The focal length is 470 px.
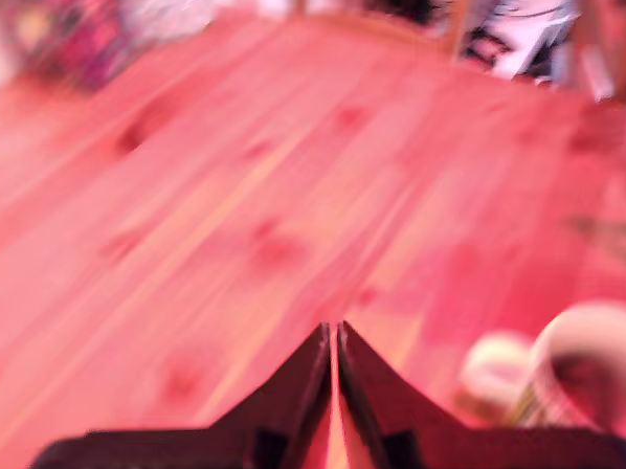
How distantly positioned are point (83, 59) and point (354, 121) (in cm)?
31.9

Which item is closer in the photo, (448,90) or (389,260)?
(389,260)

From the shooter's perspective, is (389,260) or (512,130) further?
(512,130)

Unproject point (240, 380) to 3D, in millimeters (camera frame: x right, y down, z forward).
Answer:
(-50, 101, 328)

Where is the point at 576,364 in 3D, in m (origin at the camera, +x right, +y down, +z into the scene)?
(0.160, 0.079, 0.289)

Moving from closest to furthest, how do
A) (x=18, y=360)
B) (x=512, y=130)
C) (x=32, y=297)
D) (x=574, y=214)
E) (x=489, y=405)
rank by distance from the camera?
1. (x=489, y=405)
2. (x=18, y=360)
3. (x=32, y=297)
4. (x=574, y=214)
5. (x=512, y=130)

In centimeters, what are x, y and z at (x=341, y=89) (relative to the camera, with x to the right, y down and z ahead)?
(3.3, -16.6, 53.9)

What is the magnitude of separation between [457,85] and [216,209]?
1.017 ft

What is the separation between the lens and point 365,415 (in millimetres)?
81

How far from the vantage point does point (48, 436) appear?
0.309 metres

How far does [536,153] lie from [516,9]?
1.078m

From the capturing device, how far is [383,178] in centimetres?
44.7

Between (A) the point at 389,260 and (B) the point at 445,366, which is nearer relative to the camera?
(B) the point at 445,366

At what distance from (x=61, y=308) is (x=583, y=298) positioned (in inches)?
15.72

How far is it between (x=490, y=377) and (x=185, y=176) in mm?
321

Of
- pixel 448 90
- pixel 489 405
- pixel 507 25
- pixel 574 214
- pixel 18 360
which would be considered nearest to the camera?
pixel 489 405

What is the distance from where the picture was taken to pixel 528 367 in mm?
255

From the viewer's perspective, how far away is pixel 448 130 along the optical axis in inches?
19.14

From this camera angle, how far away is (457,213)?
1.367 ft

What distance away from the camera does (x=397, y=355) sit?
33.5 cm

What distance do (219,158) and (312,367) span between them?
40.0 centimetres

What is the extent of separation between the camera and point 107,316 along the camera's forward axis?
1.192 ft

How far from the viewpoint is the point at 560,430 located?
5.3 cm
